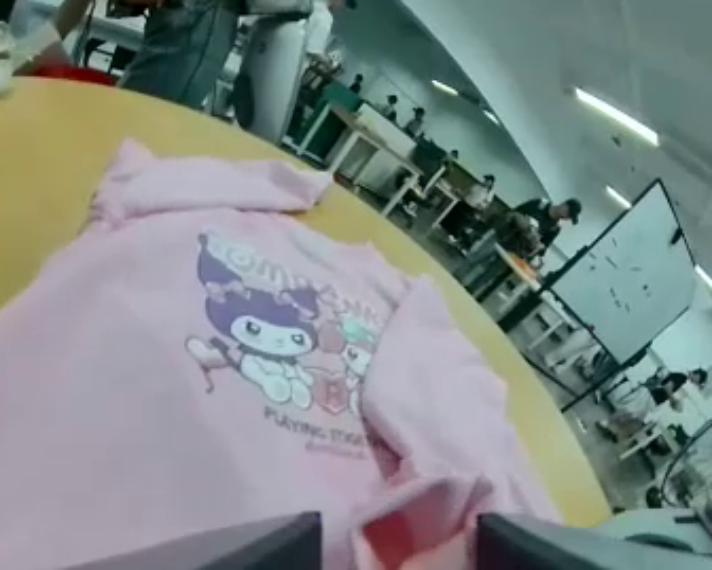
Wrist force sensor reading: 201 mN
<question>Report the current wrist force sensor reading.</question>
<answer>201 mN</answer>
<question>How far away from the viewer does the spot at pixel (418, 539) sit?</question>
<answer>0.13 metres</answer>
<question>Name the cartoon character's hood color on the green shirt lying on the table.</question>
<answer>The shirt is pink, not green; the hood is purple.</answer>
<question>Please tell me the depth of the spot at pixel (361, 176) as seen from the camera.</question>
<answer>4.32 metres</answer>
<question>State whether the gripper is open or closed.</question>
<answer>Open</answer>
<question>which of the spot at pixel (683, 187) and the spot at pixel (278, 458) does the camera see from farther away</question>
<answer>The spot at pixel (683, 187)</answer>
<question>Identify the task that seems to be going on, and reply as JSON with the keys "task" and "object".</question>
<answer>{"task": "folding", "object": "pink long-sleeved shirt"}</answer>
